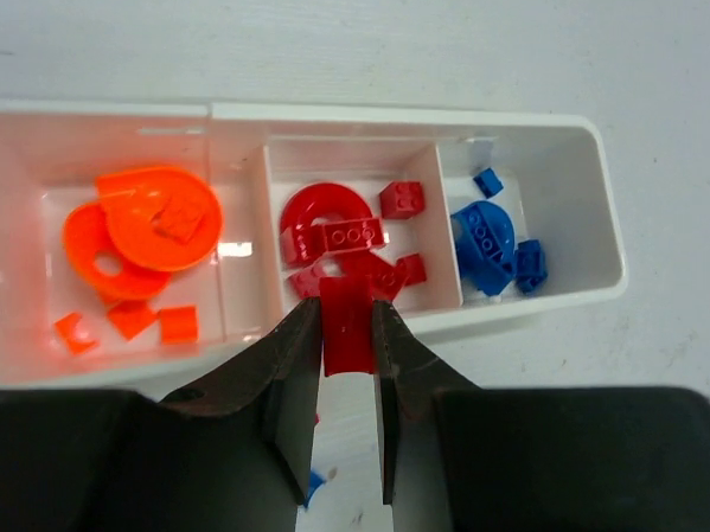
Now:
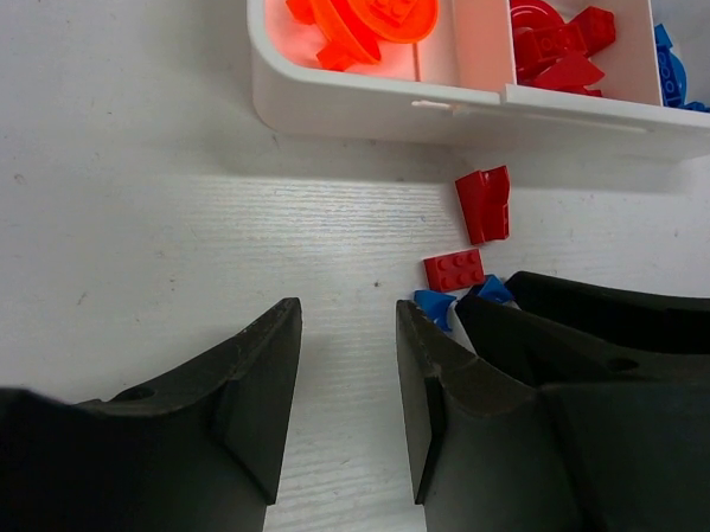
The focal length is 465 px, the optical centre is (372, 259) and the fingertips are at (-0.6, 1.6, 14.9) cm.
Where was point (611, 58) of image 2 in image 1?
[422, 226]
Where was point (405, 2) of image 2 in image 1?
[188, 221]
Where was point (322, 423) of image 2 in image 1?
out of view
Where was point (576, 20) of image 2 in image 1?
[380, 197]
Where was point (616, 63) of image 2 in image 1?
[426, 232]
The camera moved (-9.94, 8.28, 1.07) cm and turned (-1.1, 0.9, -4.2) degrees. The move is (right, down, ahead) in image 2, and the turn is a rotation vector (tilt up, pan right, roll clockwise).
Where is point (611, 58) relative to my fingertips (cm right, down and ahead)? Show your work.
Same point in image 1: (422, 226)
Lens distortion: small
With the camera's turn undone = (422, 226) rotated by (1.1, -0.9, 4.2) degrees = (417, 221)
Parallax in x = 417 − 611 = -194 px
Pixels from centre = 417 − 372 = 45 px
Depth = (focal length × move right − pixels from centre × move ahead) / parallax = (465 × (-9.94) − 45 × 1.07) / (-194) = (-4622.1 − 48.15) / (-194) = -4670.25 / (-194) = 24.1 cm
Right of the camera = (x − centre x) × depth / focal length = (611 − 372) × 24.1 / 465 = 12.4 cm
Down from the camera = (y − centre y) × depth / focal length = (58 − 259) × 24.1 / 465 = -10.4 cm
Offset = (right, down, depth) − fingertips = (12.4, -10.4, 24.1) − (-0.6, 1.6, 14.9) = (13.0, -12.0, 9.2) cm
Is that point where the fingertips would close? no
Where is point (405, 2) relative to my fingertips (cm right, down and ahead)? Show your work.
Same point in image 1: (188, 221)
Lens distortion: small
With the camera's turn undone = (188, 221) rotated by (1.1, -0.9, 4.2) degrees = (183, 198)
Parallax in x = 183 − 405 = -222 px
Pixels from centre = 183 − 372 = -189 px
Depth = (focal length × move right − pixels from centre × move ahead) / parallax = (465 × (-9.94) − (-189) × 1.07) / (-222) = (-4622.1 − (-202.23)) / (-222) = -4419.87 / (-222) = 19.9 cm
Right of the camera = (x − centre x) × depth / focal length = (405 − 372) × 19.9 / 465 = 1.4 cm
Down from the camera = (y − centre y) × depth / focal length = (2 − 259) × 19.9 / 465 = -11.0 cm
Offset = (right, down, depth) − fingertips = (1.4, -11.0, 19.9) − (-0.6, 1.6, 14.9) = (2.0, -12.6, 5.0) cm
Is that point where the fingertips would close? no
